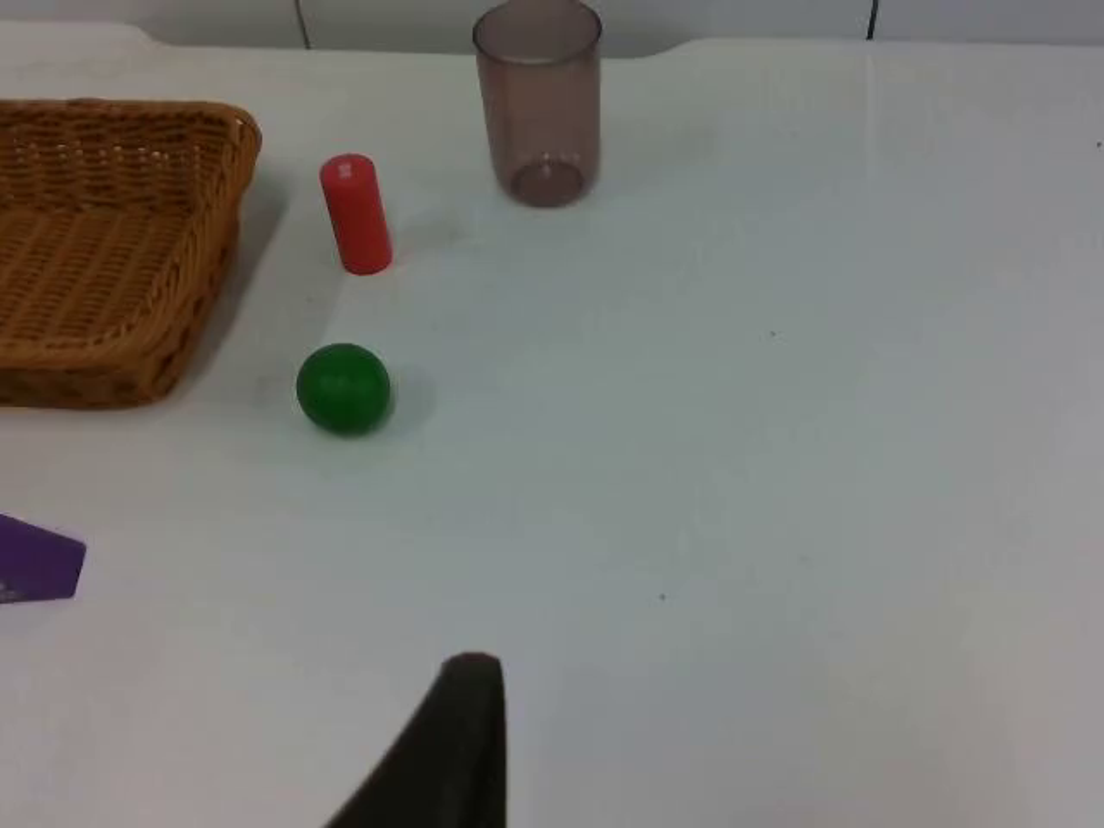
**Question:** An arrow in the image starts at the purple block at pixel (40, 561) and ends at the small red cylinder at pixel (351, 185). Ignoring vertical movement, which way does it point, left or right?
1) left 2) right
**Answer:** 2

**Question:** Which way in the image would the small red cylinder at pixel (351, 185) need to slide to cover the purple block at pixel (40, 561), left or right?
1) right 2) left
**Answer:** 2

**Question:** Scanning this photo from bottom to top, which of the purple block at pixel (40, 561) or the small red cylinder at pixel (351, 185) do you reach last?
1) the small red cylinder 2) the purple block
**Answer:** 1

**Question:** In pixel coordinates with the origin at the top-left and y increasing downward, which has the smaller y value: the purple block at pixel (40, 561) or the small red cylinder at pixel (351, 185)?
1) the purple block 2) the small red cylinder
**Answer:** 2

